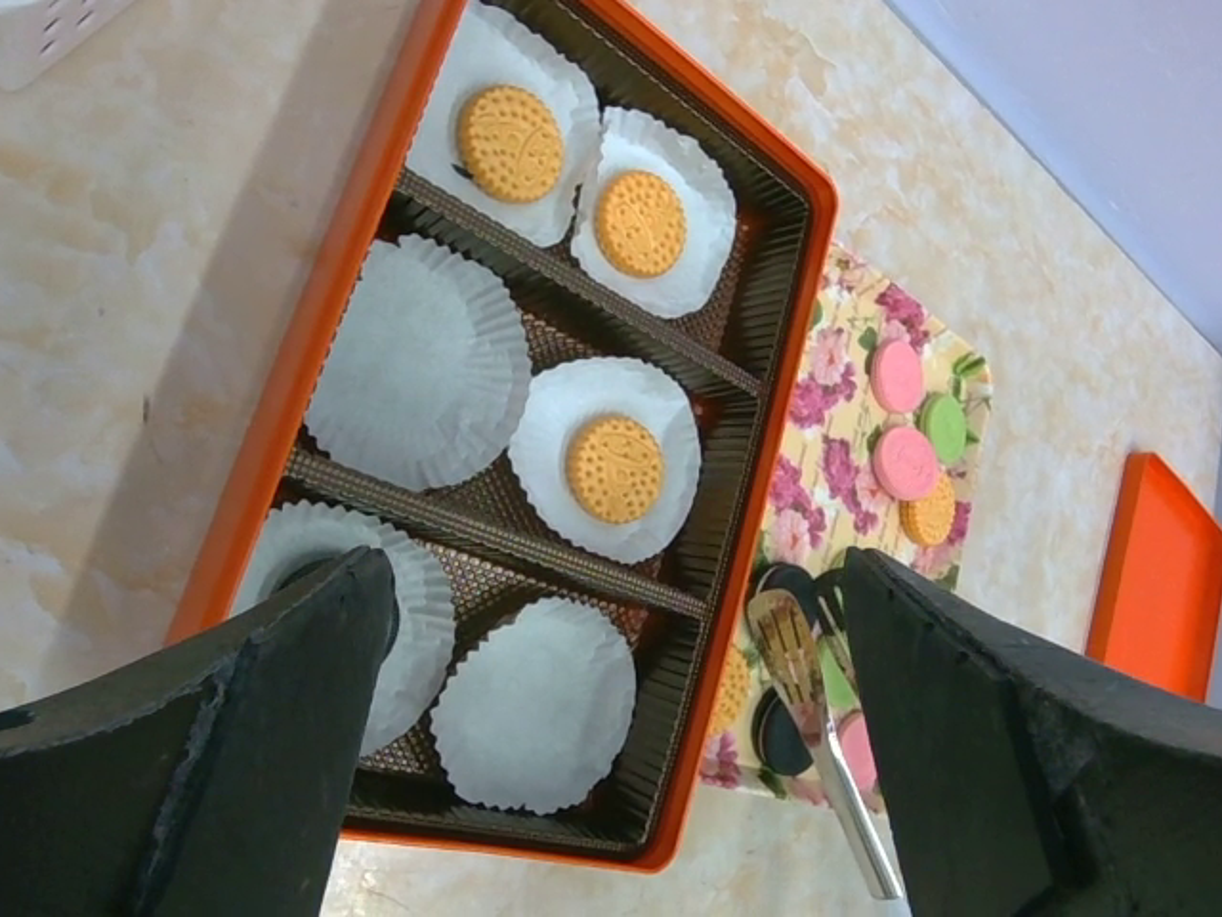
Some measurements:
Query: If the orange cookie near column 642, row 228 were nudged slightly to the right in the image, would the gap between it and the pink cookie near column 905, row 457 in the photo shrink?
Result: yes
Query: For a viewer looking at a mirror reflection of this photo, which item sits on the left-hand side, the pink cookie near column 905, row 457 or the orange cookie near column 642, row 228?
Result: the pink cookie
